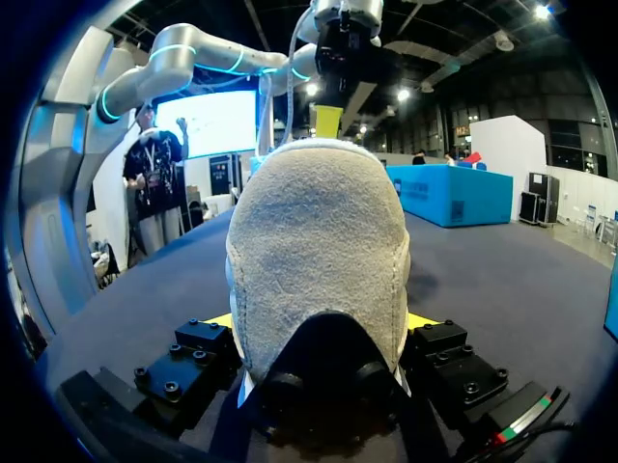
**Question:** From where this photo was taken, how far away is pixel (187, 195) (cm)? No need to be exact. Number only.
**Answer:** 286

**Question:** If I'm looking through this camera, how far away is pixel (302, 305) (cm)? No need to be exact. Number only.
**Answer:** 6

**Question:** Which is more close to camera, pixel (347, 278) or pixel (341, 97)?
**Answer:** pixel (347, 278)

